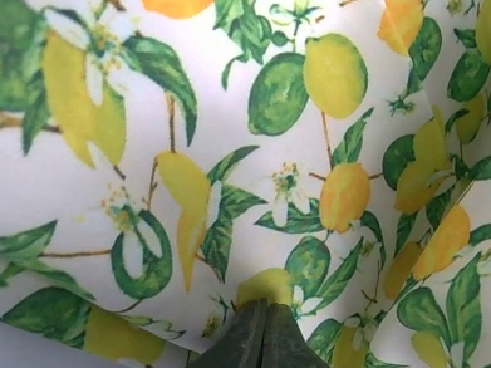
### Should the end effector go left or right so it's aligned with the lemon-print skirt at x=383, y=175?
right

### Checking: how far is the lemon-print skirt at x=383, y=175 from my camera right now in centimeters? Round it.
15 cm

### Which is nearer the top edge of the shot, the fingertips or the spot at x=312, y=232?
the spot at x=312, y=232

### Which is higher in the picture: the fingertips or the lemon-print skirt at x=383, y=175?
the lemon-print skirt at x=383, y=175

